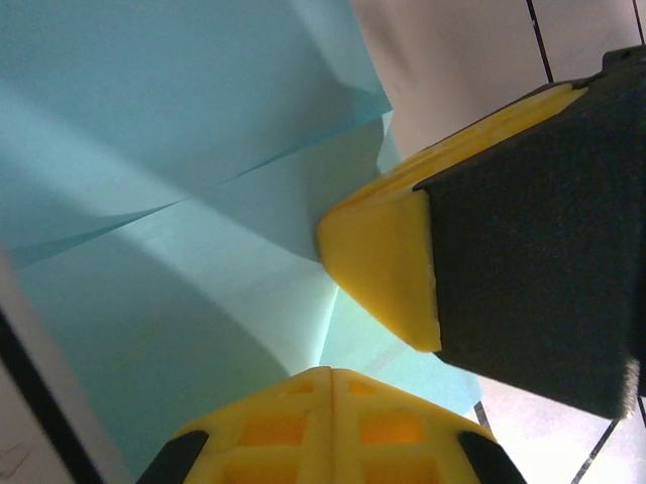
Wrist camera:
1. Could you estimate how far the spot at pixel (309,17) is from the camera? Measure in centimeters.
~10.6 cm
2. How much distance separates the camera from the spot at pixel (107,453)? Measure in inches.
~3.1 in
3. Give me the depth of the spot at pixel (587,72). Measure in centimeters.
~18.2 cm
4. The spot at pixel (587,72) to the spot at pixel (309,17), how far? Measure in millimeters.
~148 mm
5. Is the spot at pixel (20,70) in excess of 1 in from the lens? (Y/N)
Y
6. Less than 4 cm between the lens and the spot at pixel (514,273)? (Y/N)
N
